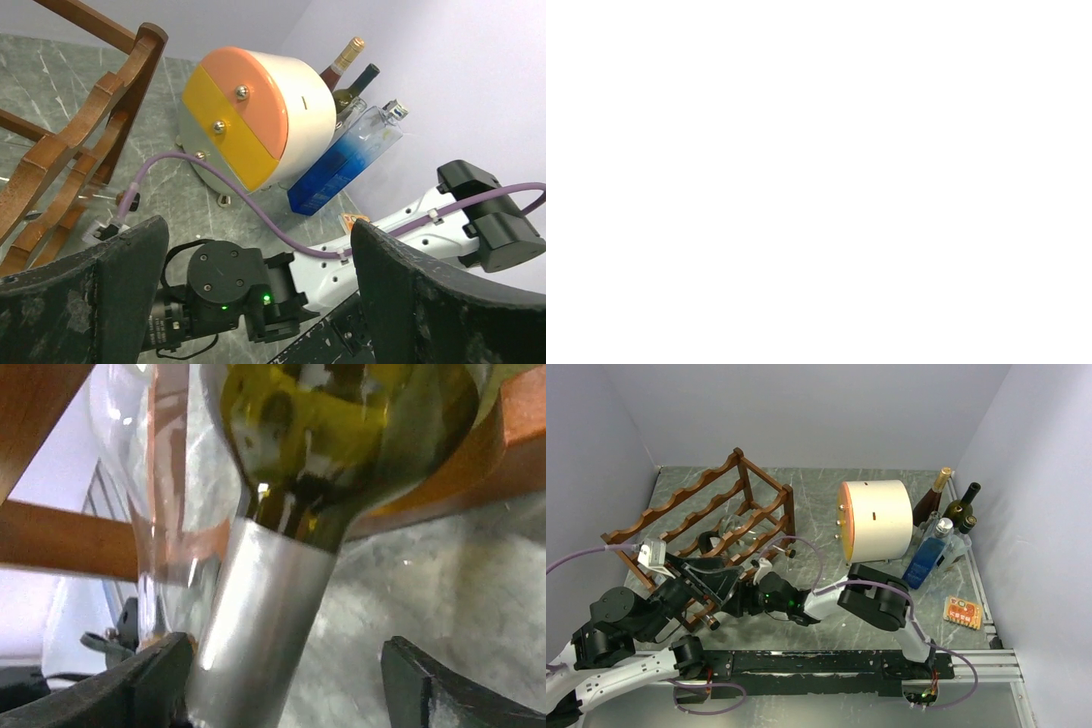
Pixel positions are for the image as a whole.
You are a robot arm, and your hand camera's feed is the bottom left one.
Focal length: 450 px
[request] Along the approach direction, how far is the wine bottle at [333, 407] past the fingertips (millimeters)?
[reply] 13 millimeters more.
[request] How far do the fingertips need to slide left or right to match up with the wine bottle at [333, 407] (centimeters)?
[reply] Probably 1.2 centimeters right.
